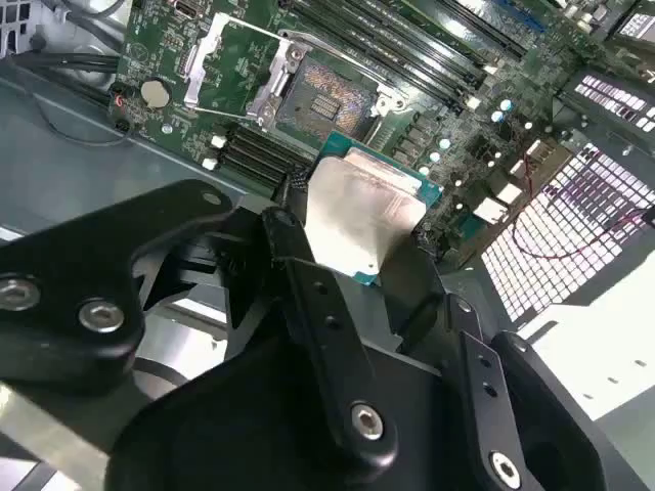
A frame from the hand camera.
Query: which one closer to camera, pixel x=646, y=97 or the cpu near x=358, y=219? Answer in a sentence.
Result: Of the two, pixel x=646, y=97 and the cpu near x=358, y=219, the one nearest the camera is the cpu near x=358, y=219.
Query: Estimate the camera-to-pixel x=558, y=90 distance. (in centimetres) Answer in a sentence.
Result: The camera sees pixel x=558, y=90 at a depth of 28.8 centimeters.
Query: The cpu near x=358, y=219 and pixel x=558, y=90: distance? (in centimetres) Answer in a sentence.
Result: The estimated distance from pixel x=558, y=90 to the cpu near x=358, y=219 is 23.3 centimeters.
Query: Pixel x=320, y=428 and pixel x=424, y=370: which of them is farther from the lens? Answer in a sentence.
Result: Of pixel x=320, y=428 and pixel x=424, y=370, the camera is farther from pixel x=424, y=370.
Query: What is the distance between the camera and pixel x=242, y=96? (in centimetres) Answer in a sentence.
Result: The z-distance from the camera to pixel x=242, y=96 is 29.7 centimeters.
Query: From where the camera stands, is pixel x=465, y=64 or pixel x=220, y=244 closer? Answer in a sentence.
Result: Out of pixel x=465, y=64 and pixel x=220, y=244, closest to the camera is pixel x=220, y=244.
